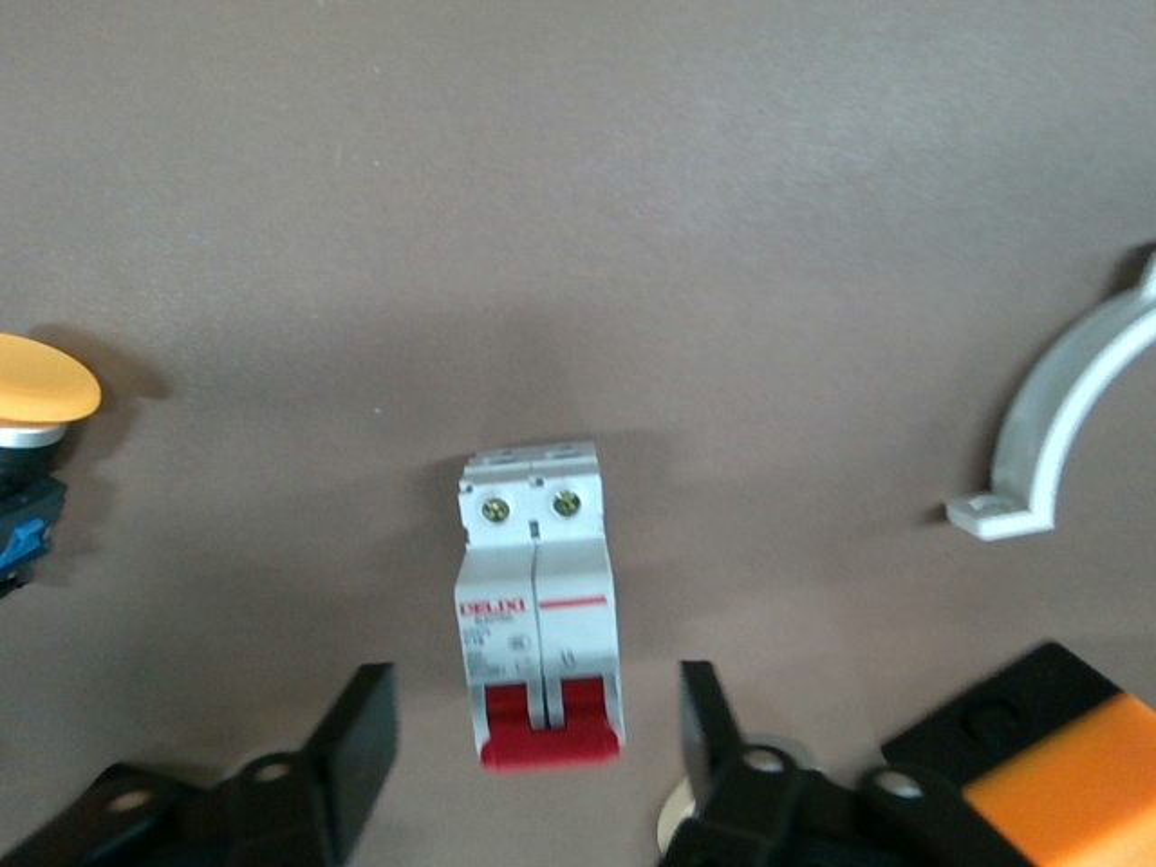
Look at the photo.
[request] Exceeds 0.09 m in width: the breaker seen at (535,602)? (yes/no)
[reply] no
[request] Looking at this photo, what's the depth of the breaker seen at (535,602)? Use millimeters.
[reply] 156 mm
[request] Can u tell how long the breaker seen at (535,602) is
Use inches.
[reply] 3.4 in
